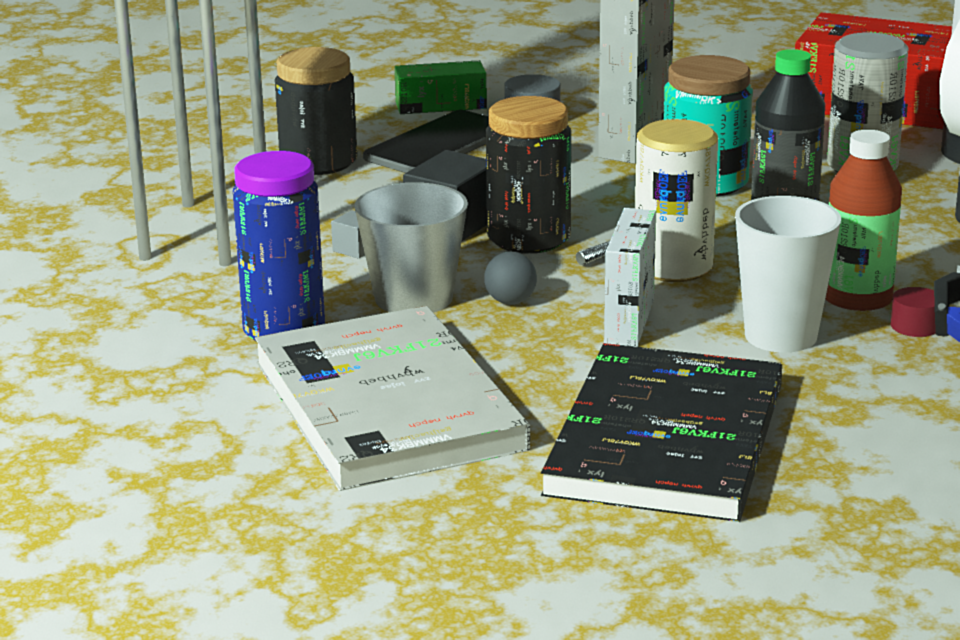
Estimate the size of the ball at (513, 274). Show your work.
Physical size ≈ 4.1 cm
Edges: (492, 296), (528, 260)
Apparent size = √((528 - 492)² + (296 - 260)²) = 51 px
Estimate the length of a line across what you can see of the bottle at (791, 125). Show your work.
Physical size ≈ 5.8 cm
Edges: (755, 123), (823, 127)
Apparent size = √((823 - 755)² + (127 - 123)²) = 68 px
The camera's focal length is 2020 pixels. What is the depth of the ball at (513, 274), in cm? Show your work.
Depth = focal length × physical size / apparent size = 2020 × 4.1 / 51 = 162.4 cm
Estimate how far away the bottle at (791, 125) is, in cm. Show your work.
Depth = focal length × physical size / apparent size = 2020 × 5.8 / 68 = 172.3 cm
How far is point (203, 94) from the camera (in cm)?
210.0
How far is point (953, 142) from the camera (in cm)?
189.9
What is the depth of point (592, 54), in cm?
219.8
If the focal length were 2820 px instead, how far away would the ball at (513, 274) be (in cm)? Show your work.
Depth = focal length × physical size / apparent size = 2820 × 4.1 / 51 = 226.7 cm
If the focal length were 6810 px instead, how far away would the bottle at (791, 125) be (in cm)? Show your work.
Depth = focal length × physical size / apparent size = 6810 × 5.8 / 68 = 580.9 cm
